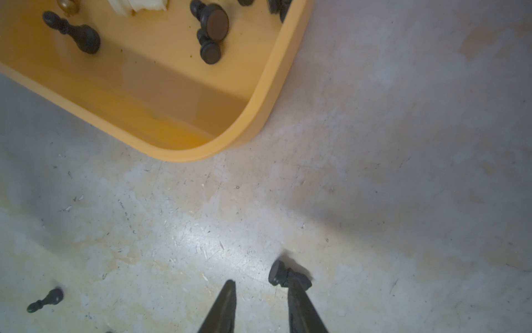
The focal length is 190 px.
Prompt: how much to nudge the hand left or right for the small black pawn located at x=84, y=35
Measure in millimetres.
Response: 154mm left, approximately.

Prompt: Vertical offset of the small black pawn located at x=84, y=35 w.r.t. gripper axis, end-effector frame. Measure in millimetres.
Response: I'd say 116mm up.

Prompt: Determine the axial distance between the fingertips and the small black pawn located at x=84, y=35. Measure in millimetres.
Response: About 128mm.

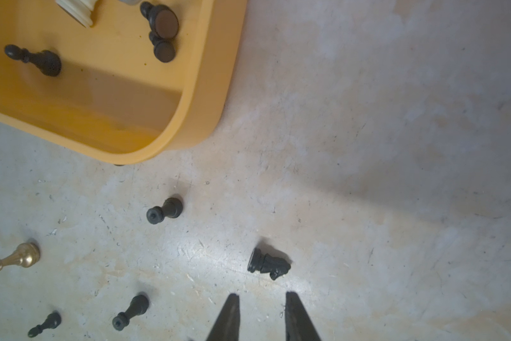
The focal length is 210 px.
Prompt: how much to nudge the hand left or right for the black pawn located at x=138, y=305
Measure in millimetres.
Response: 116mm left, approximately.

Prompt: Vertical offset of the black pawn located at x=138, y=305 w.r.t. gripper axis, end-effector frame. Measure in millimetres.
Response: I'd say 102mm down.

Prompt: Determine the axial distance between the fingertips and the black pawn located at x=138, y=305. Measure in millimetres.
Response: About 61mm.

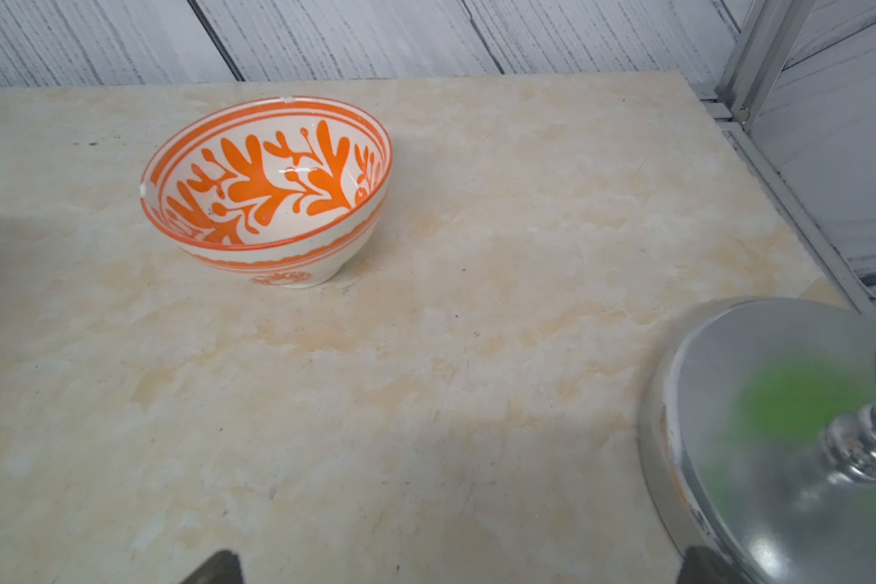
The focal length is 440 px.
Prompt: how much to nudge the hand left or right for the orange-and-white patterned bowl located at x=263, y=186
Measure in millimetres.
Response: 116mm left, approximately.

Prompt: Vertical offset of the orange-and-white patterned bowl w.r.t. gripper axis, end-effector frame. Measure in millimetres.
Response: I'd say 29mm up.

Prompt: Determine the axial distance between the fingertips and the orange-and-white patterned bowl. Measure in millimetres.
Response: About 188mm.

